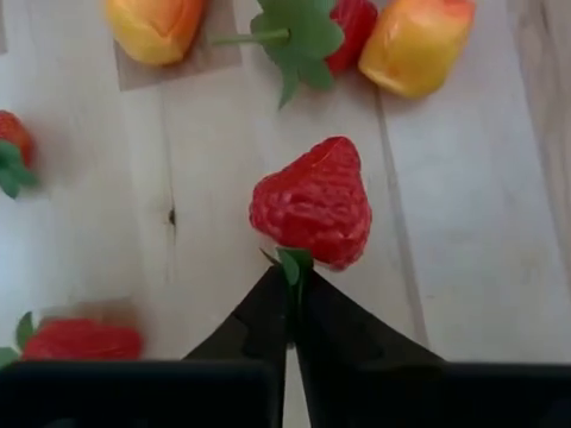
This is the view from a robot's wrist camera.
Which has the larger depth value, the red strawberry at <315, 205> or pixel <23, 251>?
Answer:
pixel <23, 251>
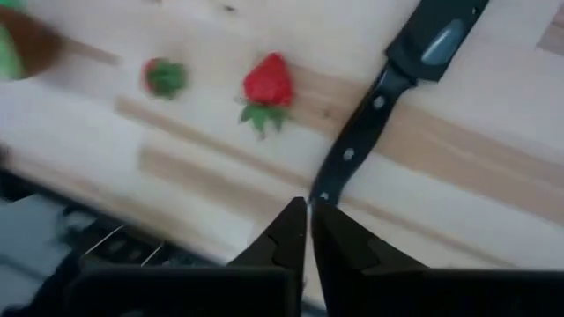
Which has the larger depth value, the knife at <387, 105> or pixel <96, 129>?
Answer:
pixel <96, 129>
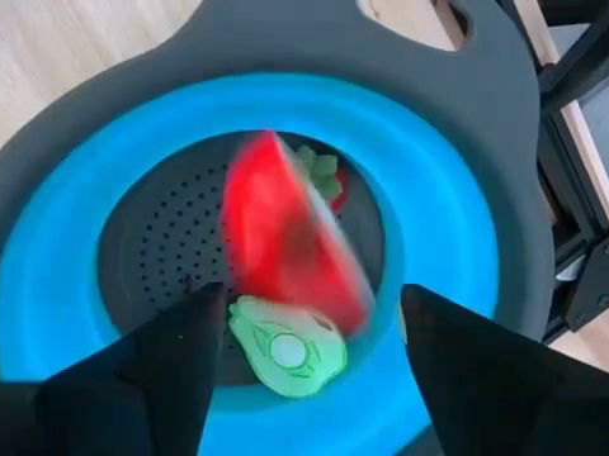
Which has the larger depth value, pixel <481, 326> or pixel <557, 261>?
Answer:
pixel <557, 261>
